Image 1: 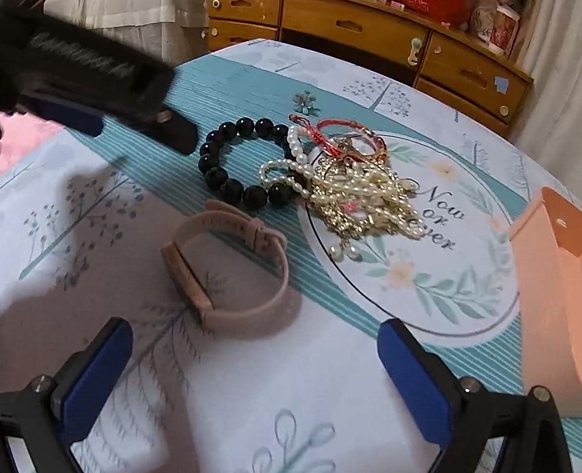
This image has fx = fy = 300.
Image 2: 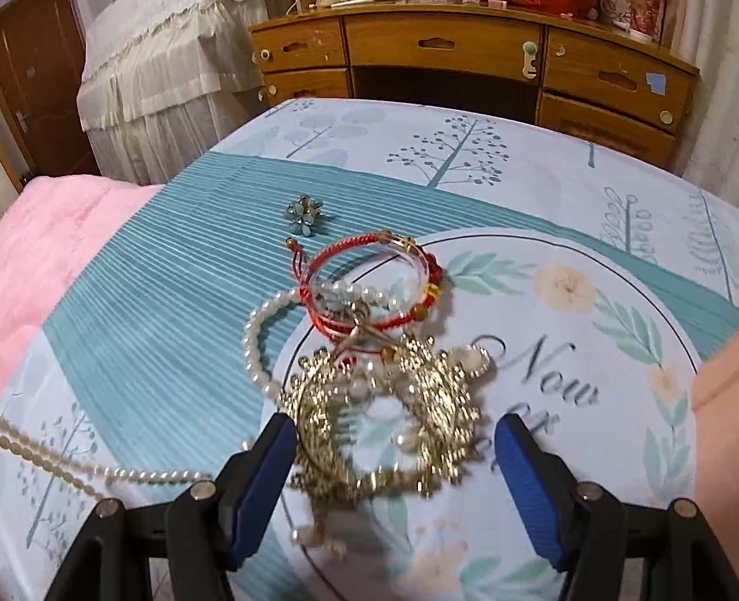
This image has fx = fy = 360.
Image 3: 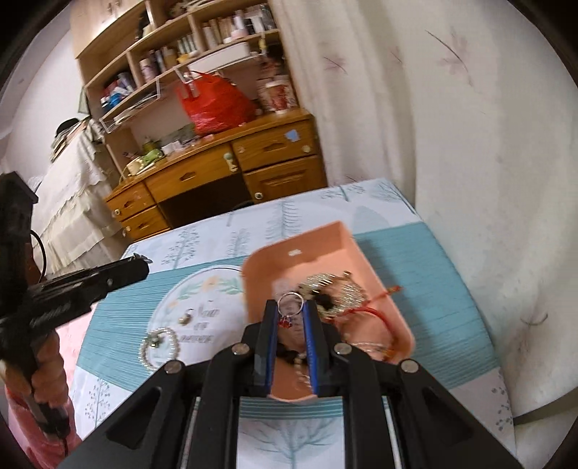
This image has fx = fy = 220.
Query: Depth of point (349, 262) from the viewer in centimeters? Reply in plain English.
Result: The depth is 27.0 cm.
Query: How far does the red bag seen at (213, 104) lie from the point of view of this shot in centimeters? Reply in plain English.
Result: The camera is 79.8 cm from the red bag seen at (213, 104).
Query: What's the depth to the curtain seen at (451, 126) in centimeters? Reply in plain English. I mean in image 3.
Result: Somewhere near 14.6 cm.
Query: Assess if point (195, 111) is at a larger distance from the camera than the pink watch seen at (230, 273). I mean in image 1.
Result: yes
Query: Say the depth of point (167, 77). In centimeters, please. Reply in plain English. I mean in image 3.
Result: About 75.1 cm from the camera.
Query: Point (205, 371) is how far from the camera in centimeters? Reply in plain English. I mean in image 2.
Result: Estimated at 15.4 cm.
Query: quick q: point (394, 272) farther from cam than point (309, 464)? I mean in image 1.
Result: yes
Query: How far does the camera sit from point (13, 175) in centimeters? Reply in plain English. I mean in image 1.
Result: Close to 17.6 cm.
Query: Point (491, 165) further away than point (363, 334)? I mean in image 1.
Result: yes
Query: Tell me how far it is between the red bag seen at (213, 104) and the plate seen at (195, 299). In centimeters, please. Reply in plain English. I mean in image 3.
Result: Estimated: 90.4 cm.
